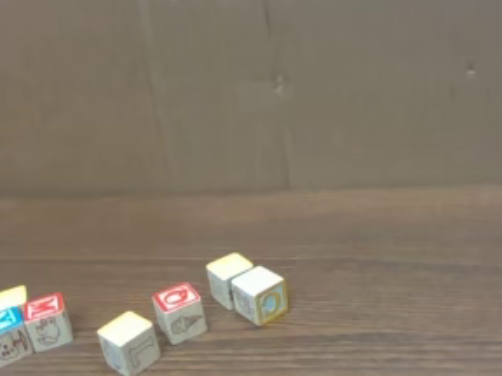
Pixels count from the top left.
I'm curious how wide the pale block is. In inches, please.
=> About 1.6 inches.
